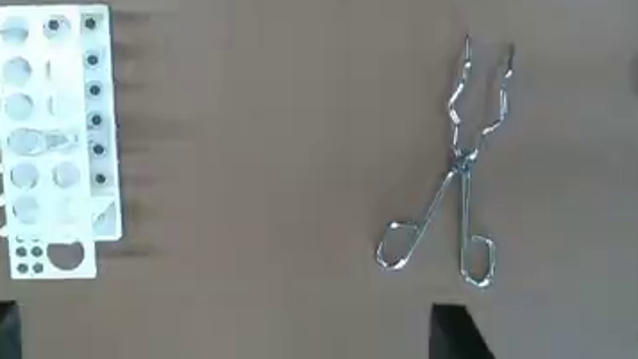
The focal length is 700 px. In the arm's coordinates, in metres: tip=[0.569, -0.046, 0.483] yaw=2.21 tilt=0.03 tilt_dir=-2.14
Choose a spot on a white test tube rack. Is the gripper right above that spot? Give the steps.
White test tube rack: pixel (52, 141)
Spot straight below the gripper: (273, 93)
Offset right in the image ~ -0.176 m
Offset up in the image ~ -0.030 m
Image right, in the arm's axes = (cos(yaw), sin(yaw)) = (cos(2.21), sin(2.21)) = (-0.597, 0.803)
Image up, in the arm's axes = (-sin(yaw), cos(yaw)) = (-0.803, -0.597)
Move = offset right * image right + offset up * image up = -0.176 * (-0.597, 0.803) + (-0.030) * (-0.803, -0.597) = (0.129, -0.123) m
New position = tip + move = (0.569, -0.046) + (0.129, -0.123) = (0.698, -0.169) m
Distance to move = sqrt(0.129**2 + (-0.123)**2) = 0.178 m
Lined up (within 0.02 m)? 0.178 >= 0.02, so no
